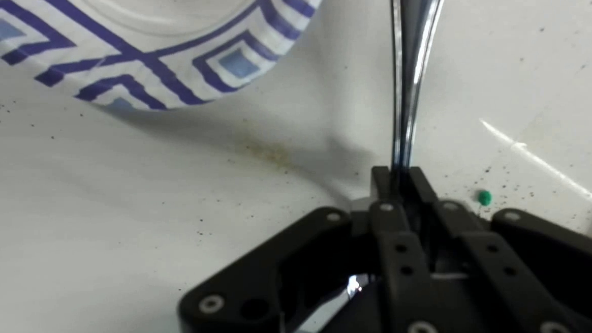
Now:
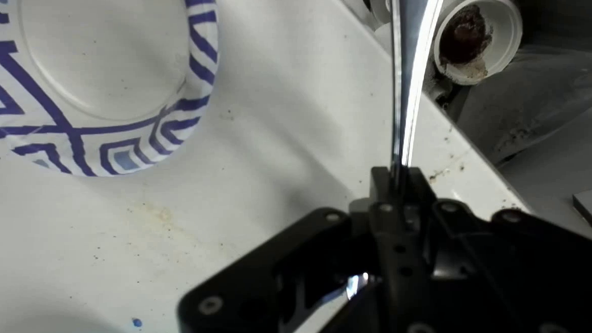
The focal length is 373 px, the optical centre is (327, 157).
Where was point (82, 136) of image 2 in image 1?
[161, 58]
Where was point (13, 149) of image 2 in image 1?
[77, 94]
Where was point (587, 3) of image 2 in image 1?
out of view
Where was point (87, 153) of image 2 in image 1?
[179, 73]
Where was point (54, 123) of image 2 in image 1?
[117, 51]
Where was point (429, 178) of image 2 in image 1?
out of view
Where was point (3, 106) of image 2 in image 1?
[45, 39]
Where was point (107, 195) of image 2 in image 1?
[200, 149]
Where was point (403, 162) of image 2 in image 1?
moved
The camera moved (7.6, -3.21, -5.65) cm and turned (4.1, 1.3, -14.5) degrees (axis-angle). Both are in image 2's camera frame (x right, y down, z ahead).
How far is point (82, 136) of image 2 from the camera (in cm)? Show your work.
In image 1: (161, 58)
Lens distortion: small
With the camera's turn undone = (161, 58) rotated by (-4.1, -1.3, 14.5) degrees = (181, 46)
Shift in x = 181 − 82 = 99 px
Pixels from centre = 181 − 327 = -146 px
Depth = (focal length × move right − pixels from centre × move ahead) / shift = (373 × 7.6 − (-146) × (-5.65)) / 99 = (2834.8 − 824.9) / 99 = 2009.9 / 99 = 20.3 cm
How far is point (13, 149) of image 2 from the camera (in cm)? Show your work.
In image 1: (77, 94)
Lens distortion: small
With the camera's turn undone = (77, 94) rotated by (-4.1, -1.3, 14.5) degrees = (89, 59)
Shift in y = 59 − 149 = -90 px
Pixels from centre = 59 − 157 = -98 px
Depth = (focal length × move down − pixels from centre × move ahead) / shift = (373 × (-3.21) − (-98) × (-5.65)) / (-90) = (-1197.33 − 553.7) / (-90) = -1751.03 / (-90) = 19.5 cm
